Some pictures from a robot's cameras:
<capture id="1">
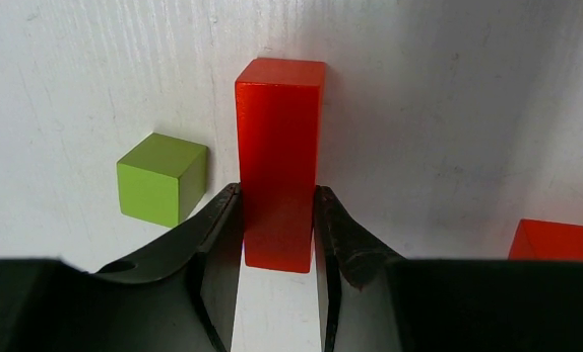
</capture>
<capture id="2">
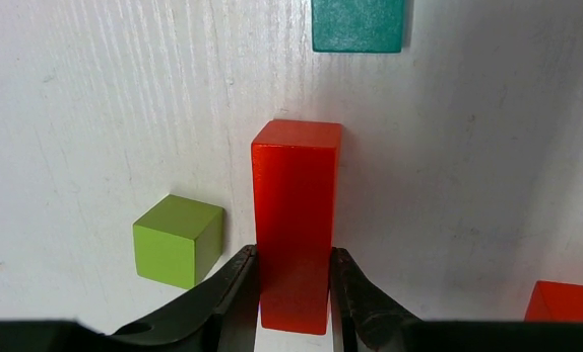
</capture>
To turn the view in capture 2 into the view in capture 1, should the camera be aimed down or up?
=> down
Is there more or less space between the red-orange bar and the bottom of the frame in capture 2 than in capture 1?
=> less
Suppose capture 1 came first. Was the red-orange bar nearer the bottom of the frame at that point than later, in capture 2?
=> no
